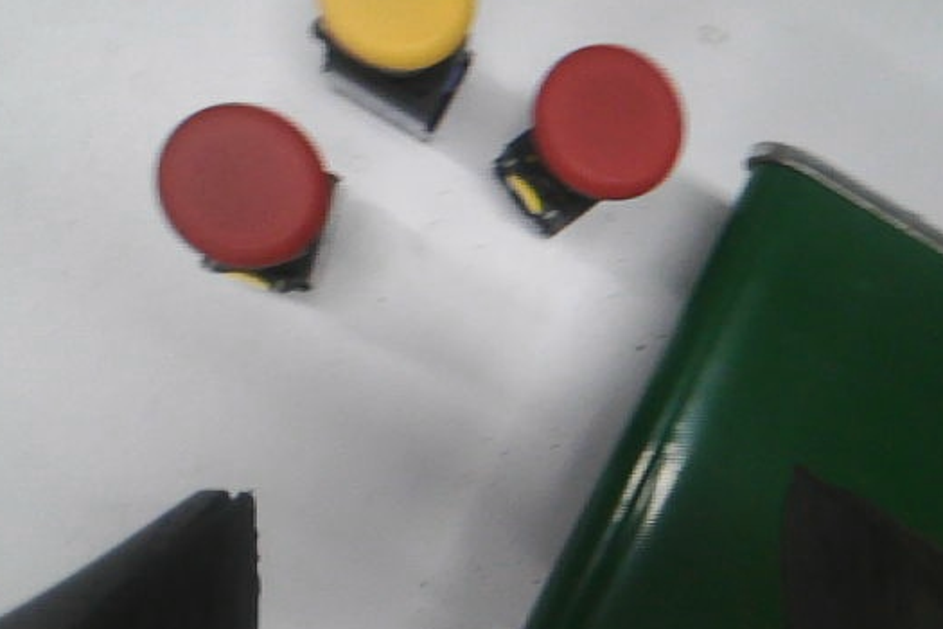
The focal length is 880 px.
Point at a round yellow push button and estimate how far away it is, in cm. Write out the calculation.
Pixel: (396, 6)
Opposite edges: (322, 12), (471, 12)
Size in the image = 471 - 322 = 149 px
Actual size ≈ 3.5 cm
Distance = focal length × actual size / size in the image = 880 × 3.5 / 149 = 20.7 cm
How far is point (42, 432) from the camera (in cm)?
26.5
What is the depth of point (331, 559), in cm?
27.8
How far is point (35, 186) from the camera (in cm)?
26.6
